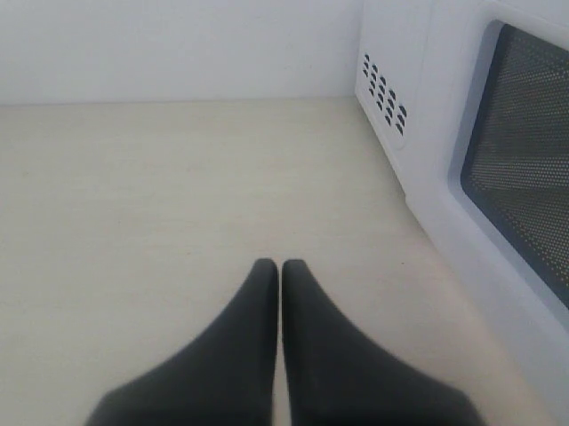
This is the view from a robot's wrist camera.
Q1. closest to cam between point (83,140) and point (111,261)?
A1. Point (111,261)

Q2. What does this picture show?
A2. It shows a robot gripper's dark fingers over a bare, pale surface, next to a white appliance-like object with a dark mesh front.

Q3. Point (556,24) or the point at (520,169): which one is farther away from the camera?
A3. The point at (520,169)

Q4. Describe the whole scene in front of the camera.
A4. A pale, light wood-coloured flat surface fills most of the view, with a plain white wall along the back. On the right is a large white appliance-like object with a dark mesh panel on its front and small slots in its side. Two dark gripper fingers reach in from the bottom edge.

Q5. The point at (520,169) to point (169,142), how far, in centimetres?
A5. 43.5 cm

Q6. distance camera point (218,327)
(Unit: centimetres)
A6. 7.9 cm

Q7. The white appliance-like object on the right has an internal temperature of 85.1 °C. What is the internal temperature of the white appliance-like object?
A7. Its internal temperature is 85.1 °C.

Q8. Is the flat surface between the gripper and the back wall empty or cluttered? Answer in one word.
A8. Empty

